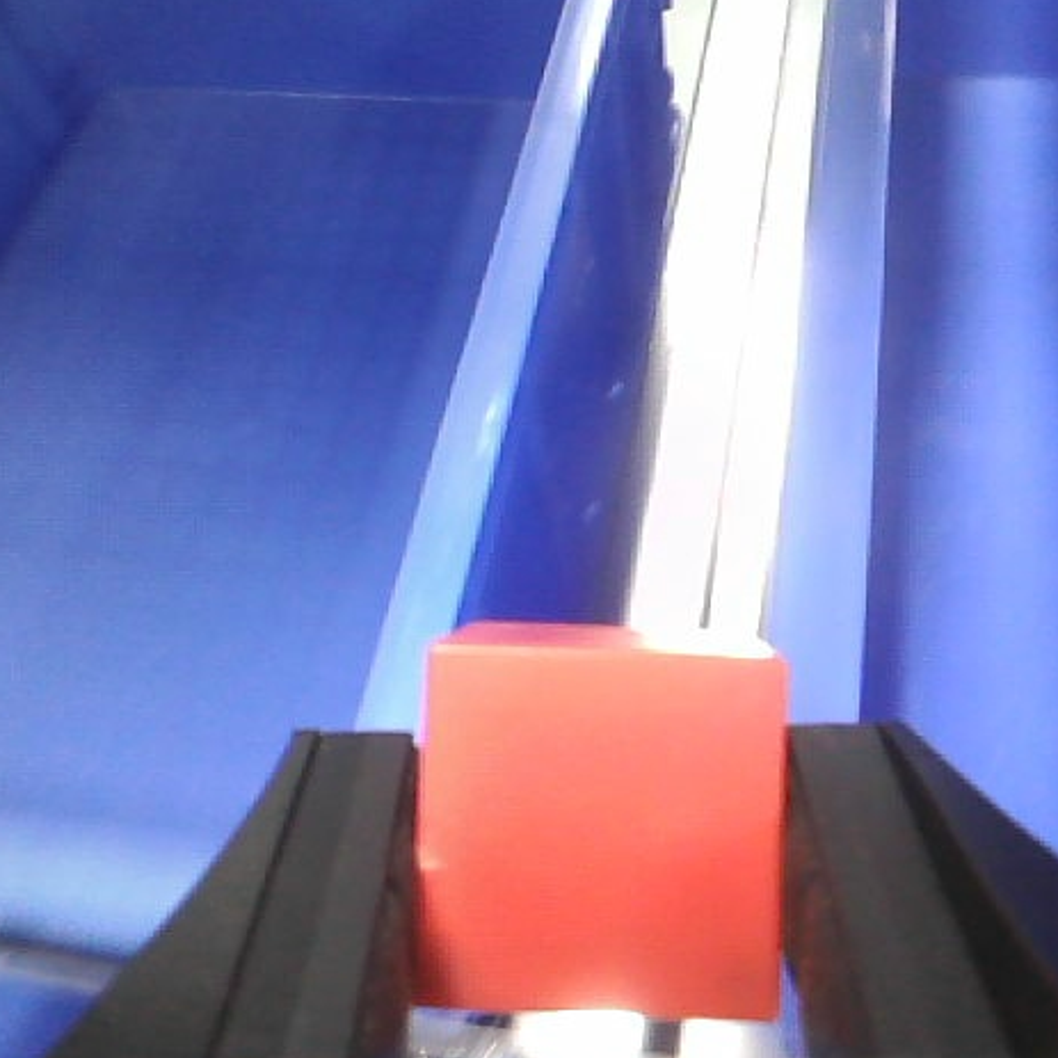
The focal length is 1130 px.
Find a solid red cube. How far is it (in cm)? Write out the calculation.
Position in the image: (602, 796)
Endpoints: (418, 816), (779, 826)
Size in pixels = sqrt((779 - 418)^2 + (826 - 816)^2) = 361 px
True size ≈ 3.2 cm
Distance from the camera = focal length * true size / size in pixels = 1130 * 3.2 / 361 = 10.0 cm
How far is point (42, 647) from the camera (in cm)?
42.6
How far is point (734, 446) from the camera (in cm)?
43.8
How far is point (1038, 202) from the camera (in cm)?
50.3
